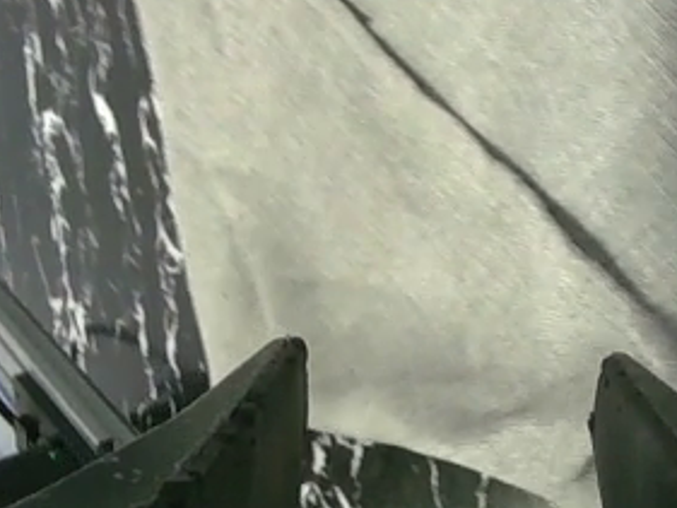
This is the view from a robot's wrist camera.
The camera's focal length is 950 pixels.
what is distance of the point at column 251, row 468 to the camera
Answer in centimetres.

11.6

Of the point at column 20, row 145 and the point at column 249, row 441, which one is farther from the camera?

point at column 20, row 145

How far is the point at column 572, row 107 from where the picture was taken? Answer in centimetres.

20.7

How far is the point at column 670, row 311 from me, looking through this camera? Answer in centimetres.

19.3

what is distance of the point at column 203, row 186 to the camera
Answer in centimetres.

35.2

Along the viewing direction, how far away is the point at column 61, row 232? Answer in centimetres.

55.4

